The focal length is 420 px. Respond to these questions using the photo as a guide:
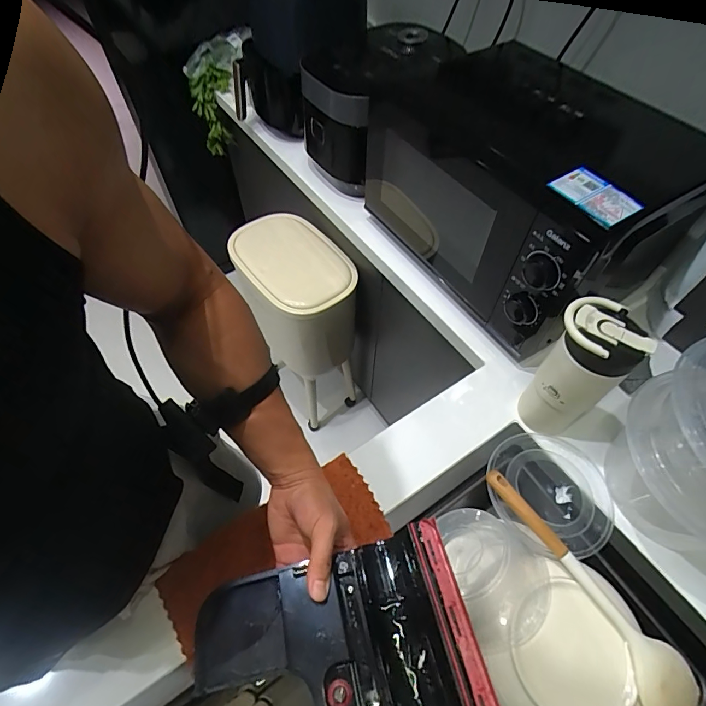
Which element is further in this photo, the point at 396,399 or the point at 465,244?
the point at 396,399

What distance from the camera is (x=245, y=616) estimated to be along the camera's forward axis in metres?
0.390

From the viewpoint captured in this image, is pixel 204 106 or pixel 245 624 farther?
pixel 204 106

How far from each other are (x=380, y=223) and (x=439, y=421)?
41.0 cm

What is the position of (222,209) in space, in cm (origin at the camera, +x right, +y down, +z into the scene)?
(-42.1, -46.5, 134.2)

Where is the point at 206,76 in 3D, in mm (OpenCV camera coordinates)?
(-373, -705, 1061)

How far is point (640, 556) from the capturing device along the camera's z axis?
1.760 feet

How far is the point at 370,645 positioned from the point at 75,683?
33.8 cm

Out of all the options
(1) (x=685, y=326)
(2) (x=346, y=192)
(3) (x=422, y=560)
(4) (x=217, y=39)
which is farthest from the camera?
(4) (x=217, y=39)

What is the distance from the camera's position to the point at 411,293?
2.515 ft

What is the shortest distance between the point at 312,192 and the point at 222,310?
589mm

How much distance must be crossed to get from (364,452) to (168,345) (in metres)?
0.314

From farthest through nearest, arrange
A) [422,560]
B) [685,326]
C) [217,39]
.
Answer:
[217,39] → [685,326] → [422,560]

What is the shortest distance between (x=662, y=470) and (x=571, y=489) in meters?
0.108

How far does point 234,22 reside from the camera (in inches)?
40.76

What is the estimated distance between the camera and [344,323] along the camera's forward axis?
1133 mm

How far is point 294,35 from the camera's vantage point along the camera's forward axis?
764mm

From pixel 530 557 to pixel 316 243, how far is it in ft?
2.512

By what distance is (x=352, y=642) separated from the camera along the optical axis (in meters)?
0.372

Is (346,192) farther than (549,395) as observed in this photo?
Yes

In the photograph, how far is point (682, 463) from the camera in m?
0.504

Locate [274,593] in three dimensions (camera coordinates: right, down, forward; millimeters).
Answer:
(-75, 231, 400)

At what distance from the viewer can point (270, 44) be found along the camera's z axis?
84.9 centimetres
